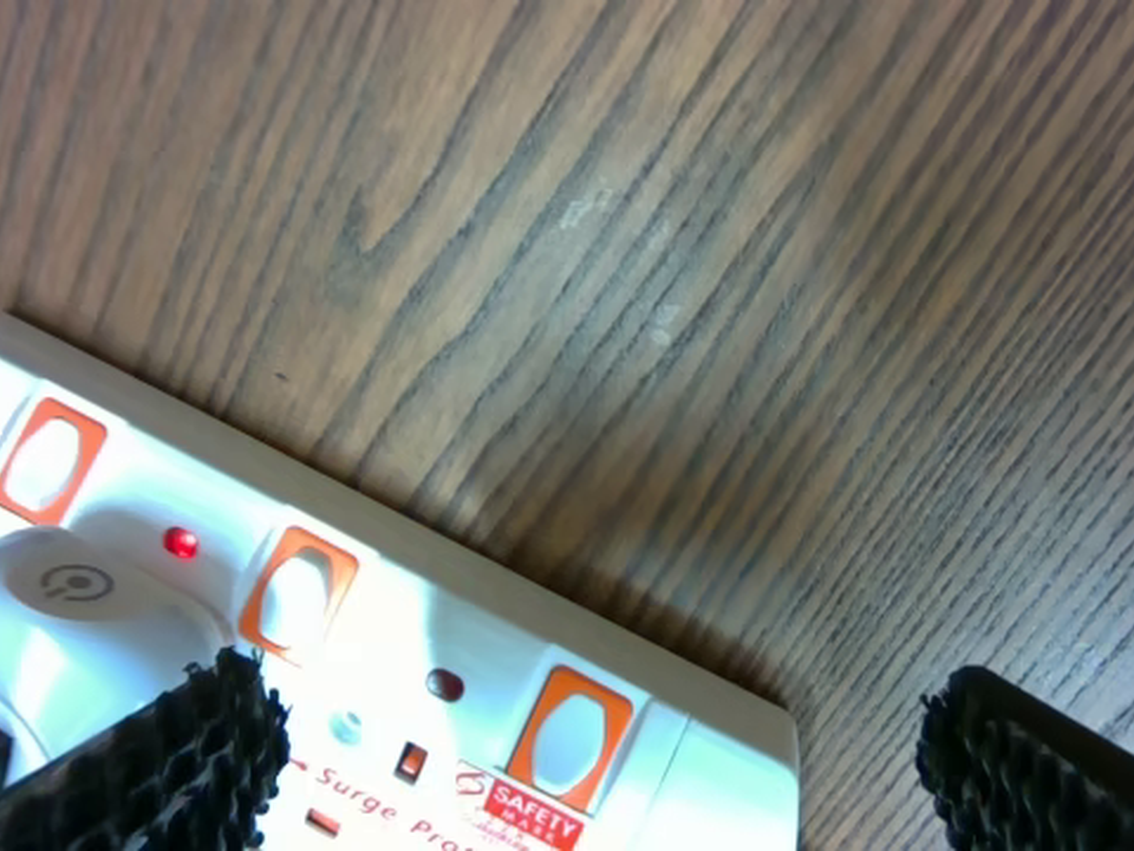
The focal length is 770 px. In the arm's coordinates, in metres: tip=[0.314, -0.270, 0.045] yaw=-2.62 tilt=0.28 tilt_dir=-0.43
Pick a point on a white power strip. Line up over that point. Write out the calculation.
White power strip: pixel (596, 748)
Spot straight below the gripper: (665, 554)
Gap right in the image ≈ -0.009 m
Gap up in the image ≈ -0.026 m
Image right, in the arm's axes = (cos(yaw), sin(yaw)) = (cos(-2.62), sin(-2.62)) = (-0.867, -0.498)
Image up, in the arm's axes = (-sin(yaw), cos(yaw)) = (0.498, -0.867)
Move = gap right × image right + gap up × image up = -0.009 × (-0.867, -0.498) + (-0.026) × (0.498, -0.867) = (-0.005, 0.027) m
Target = tip + move = (0.314, -0.270) + (-0.005, 0.027) = (0.309, -0.243) m
Distance to move = √((-0.005)² + 0.027²) = 0.027 m
Lined up before moving (within 0.02 m)? 0.027 ≥ 0.02, so no
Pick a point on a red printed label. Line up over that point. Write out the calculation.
Red printed label: pixel (523, 811)
Spot straight below the gripper: (665, 554)
Gap right in the image ≈ -0.021 m
Gap up in the image ≈ -0.038 m
Image right, in the arm's axes = (cos(yaw), sin(yaw)) = (cos(-2.62), sin(-2.62)) = (-0.867, -0.498)
Image up, in the arm's axes = (-sin(yaw), cos(yaw)) = (0.498, -0.867)
Move = gap right × image right + gap up × image up = -0.021 × (-0.867, -0.498) + (-0.038) × (0.498, -0.867) = (-0.001, 0.043) m
Target = tip + move = (0.314, -0.270) + (-0.001, 0.043) = (0.313, -0.227) m
Distance to move = √((-0.001)² + 0.043²) = 0.043 m
Lined up before moving (within 0.02 m)? 0.043 ≥ 0.02, so no
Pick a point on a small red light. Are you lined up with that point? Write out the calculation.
Small red light: pixel (183, 542)
Spot straight below the gripper: (665, 554)
Gap right in the image ≈ -0.084 m
Gap up in the image ≈ 0.004 m
Image right, in the arm's axes = (cos(yaw), sin(yaw)) = (cos(-2.62), sin(-2.62)) = (-0.867, -0.498)
Image up, in the arm's axes = (-sin(yaw), cos(yaw)) = (0.498, -0.867)
Move = gap right × image right + gap up × image up = -0.084 × (-0.867, -0.498) + 0.004 × (0.498, -0.867) = (0.075, 0.038) m
Target = tip + move = (0.314, -0.270) + (0.075, 0.038) = (0.389, -0.232) m
Distance to move = √(0.075² + 0.038²) = 0.084 m
Lined up (within 0.02 m)? 0.084 ≥ 0.02, so no
